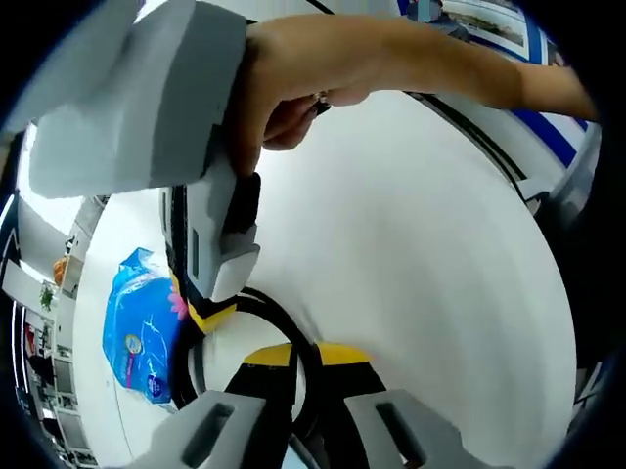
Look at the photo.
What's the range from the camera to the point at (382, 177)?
Around 167 mm
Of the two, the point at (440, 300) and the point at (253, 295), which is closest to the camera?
The point at (440, 300)
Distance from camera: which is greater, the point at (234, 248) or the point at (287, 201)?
The point at (287, 201)
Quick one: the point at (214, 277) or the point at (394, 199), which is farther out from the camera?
The point at (394, 199)
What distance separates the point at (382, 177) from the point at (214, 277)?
Around 154 mm
